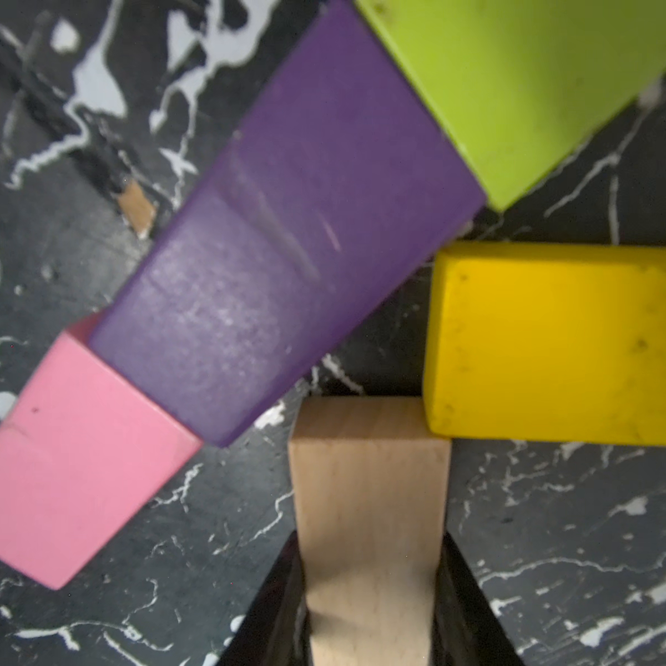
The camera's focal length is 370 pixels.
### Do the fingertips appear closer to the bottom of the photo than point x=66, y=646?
no

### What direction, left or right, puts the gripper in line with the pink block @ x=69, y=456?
left

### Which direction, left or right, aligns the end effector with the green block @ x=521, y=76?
right

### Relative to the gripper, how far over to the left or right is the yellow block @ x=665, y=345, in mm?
45 millimeters right

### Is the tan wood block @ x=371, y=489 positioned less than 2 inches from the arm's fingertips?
yes

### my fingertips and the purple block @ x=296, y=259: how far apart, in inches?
2.9 inches

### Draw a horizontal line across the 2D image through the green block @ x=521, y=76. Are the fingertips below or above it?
below

